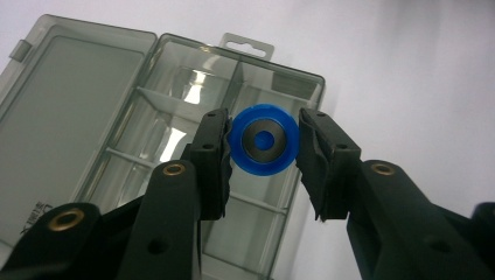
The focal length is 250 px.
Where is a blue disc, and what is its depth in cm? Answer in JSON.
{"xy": [263, 138], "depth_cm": 9.6}
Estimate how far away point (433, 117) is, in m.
0.214
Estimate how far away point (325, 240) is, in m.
0.191
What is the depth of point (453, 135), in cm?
20.9
